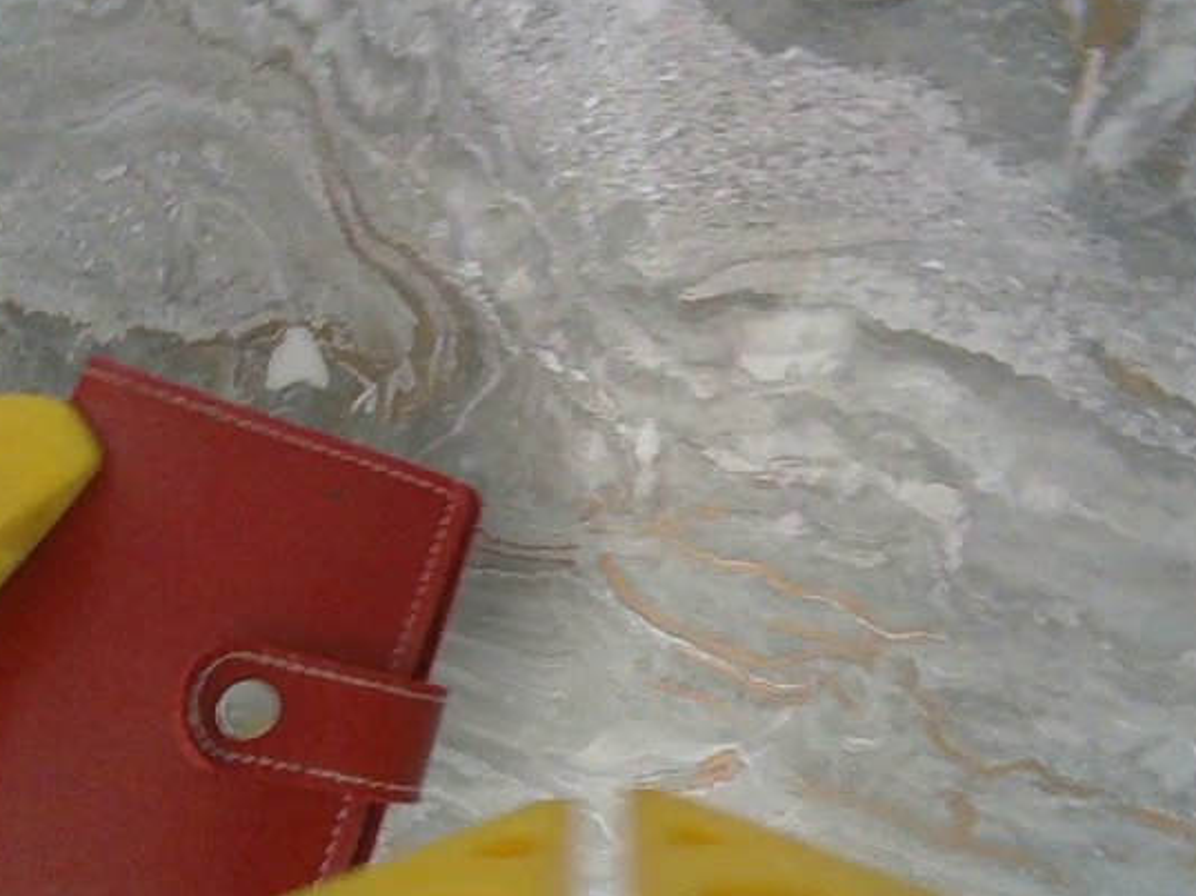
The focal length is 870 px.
Operator: What's the metal snap's width?
Robot: 11 millimetres
Operator: Report the depth value at the red wallet.
A. 146 millimetres
B. 390 millimetres
C. 239 millimetres
Robot: A
Operator: Distance of the metal snap from the lens?
A. 325 millimetres
B. 70 millimetres
C. 701 millimetres
D. 150 millimetres
Robot: D
